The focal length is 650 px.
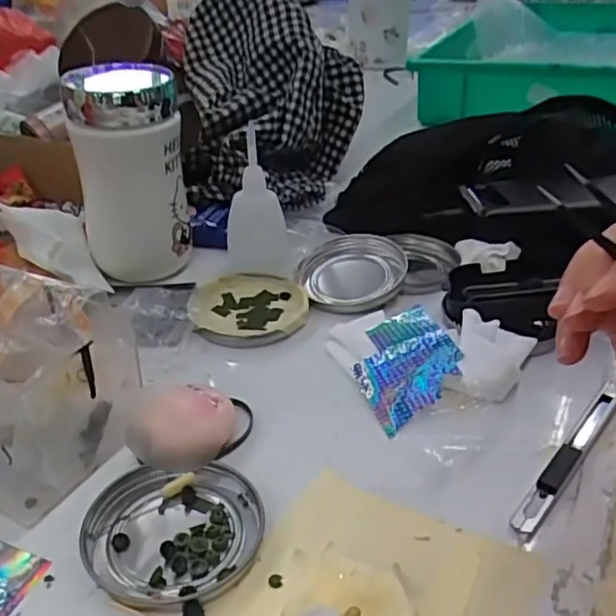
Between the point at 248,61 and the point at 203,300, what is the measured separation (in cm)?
27.6

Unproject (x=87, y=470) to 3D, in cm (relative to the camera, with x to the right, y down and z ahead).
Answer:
(-11.0, 8.1, 31.5)

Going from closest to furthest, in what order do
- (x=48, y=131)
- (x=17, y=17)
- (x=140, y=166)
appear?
(x=140, y=166), (x=48, y=131), (x=17, y=17)

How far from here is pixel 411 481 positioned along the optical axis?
313 mm

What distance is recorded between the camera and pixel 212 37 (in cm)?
63.1

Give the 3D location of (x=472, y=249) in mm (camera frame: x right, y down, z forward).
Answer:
(120, -42, 483)

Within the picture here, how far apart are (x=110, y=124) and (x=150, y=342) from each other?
0.14 m

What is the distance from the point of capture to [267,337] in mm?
415

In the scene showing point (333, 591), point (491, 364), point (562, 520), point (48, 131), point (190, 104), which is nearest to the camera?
point (333, 591)

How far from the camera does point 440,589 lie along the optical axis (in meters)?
0.26

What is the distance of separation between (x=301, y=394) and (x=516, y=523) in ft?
0.45

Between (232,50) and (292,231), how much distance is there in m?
0.23

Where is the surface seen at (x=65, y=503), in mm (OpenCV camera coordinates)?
(-116, 93, 300)

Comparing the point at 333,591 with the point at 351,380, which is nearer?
the point at 333,591

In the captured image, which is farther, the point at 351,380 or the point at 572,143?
the point at 572,143

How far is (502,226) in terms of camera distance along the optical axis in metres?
0.48

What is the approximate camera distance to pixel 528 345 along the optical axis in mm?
390

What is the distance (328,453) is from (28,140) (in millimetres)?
385

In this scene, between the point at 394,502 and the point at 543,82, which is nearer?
the point at 394,502

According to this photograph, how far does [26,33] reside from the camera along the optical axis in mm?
732

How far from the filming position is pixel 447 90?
737 millimetres

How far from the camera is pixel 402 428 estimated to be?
0.34 m

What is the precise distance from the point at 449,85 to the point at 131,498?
0.59m
